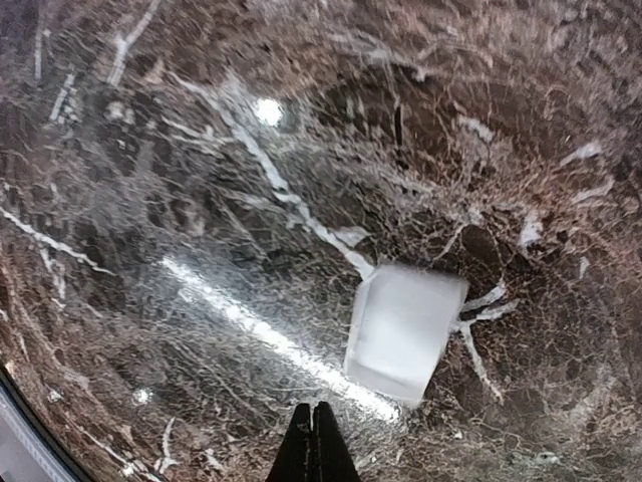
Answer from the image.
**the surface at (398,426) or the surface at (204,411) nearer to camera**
the surface at (398,426)

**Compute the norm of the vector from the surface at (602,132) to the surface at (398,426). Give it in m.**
0.162 meters

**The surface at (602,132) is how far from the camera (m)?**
0.104 meters

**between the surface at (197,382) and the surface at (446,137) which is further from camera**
the surface at (197,382)

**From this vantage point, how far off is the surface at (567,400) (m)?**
0.119 meters

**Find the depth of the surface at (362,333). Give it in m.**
0.143 meters

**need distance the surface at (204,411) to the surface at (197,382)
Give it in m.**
0.020 meters

